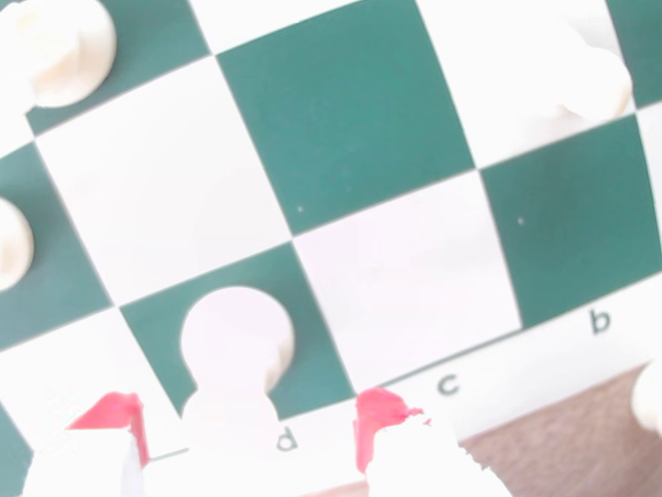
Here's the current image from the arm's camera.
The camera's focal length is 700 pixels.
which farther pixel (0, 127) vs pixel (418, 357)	Pixel (418, 357).
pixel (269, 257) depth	131 mm.
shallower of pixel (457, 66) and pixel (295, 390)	Pixel (457, 66).
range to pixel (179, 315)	134 mm.
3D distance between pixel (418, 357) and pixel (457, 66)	59 mm.
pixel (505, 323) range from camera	140 mm.
